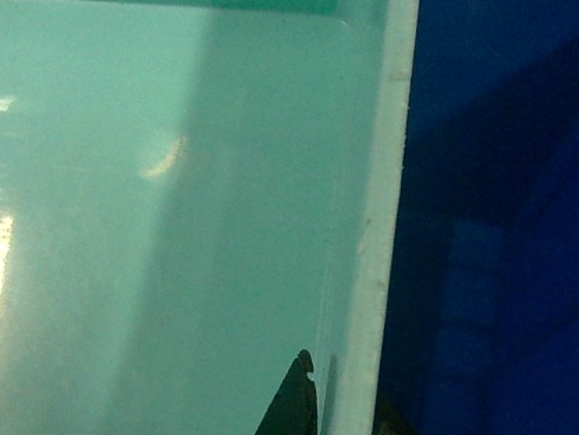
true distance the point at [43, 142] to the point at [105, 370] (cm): 7.6
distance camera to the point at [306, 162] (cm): 17.2
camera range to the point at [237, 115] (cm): 18.0
